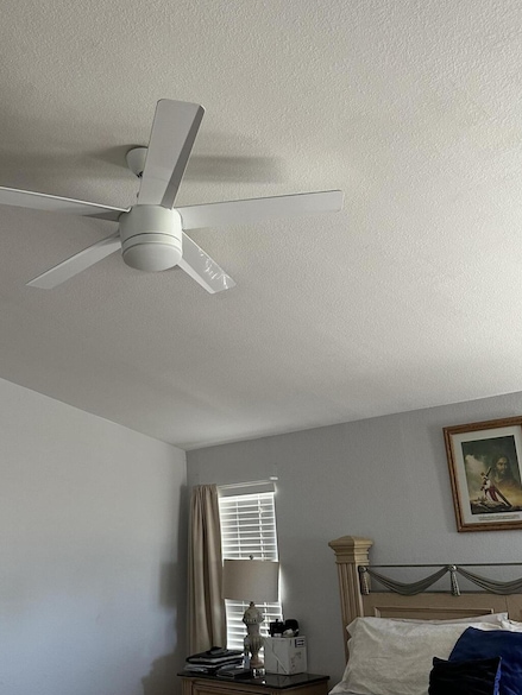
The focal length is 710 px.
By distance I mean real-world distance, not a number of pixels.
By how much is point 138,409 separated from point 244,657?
176 centimetres

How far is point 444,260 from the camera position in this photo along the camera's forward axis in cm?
282

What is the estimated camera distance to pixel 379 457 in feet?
14.2

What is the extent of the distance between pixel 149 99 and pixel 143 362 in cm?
207

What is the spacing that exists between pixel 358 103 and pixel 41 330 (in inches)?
90.3

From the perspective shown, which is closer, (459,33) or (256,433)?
(459,33)

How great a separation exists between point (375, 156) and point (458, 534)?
7.93 ft

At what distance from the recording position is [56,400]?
15.5ft

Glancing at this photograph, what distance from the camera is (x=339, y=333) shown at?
3493 mm

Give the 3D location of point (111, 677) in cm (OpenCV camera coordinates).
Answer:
(-99, 219, 454)

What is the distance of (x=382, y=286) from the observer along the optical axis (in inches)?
120

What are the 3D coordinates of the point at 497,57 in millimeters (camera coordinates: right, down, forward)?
(613, -753, 1916)

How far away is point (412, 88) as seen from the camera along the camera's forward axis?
2.03 m

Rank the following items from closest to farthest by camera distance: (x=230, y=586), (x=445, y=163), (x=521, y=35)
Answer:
(x=521, y=35)
(x=445, y=163)
(x=230, y=586)

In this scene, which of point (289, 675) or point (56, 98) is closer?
point (56, 98)

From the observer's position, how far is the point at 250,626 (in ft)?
14.9

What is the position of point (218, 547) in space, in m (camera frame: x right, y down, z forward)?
(-0.31, 1.43, 4.98)

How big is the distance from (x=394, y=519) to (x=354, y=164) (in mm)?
2491

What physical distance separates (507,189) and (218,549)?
3427 mm

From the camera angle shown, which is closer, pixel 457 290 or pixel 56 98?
pixel 56 98

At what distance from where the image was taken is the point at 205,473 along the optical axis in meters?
5.32

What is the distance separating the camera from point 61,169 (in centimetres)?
251

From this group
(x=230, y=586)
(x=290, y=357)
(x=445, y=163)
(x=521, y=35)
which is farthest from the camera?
(x=230, y=586)
